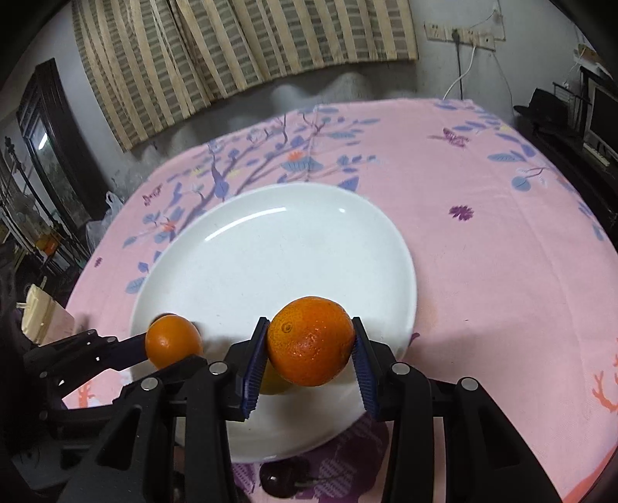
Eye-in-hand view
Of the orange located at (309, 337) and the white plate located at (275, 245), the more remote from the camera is the white plate.
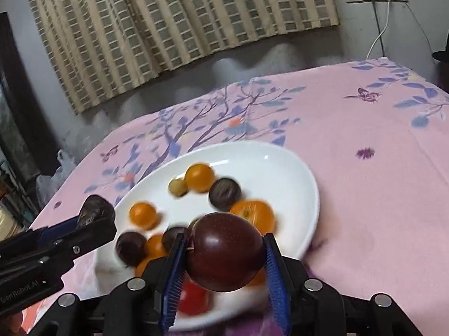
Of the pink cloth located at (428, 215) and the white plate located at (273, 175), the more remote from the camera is the white plate.
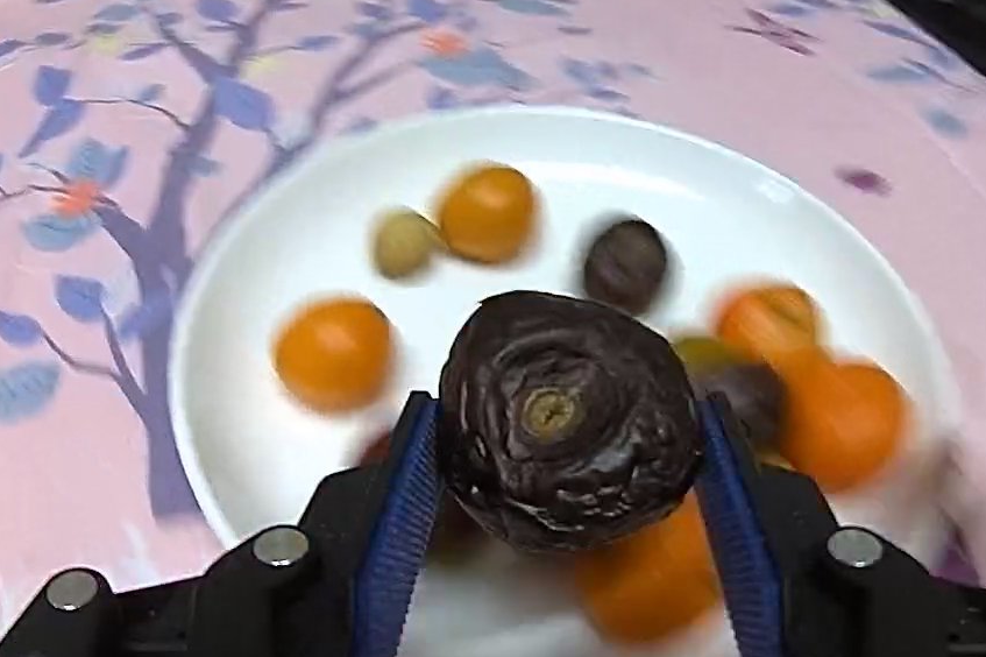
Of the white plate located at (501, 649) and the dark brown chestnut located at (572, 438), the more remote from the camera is the white plate.
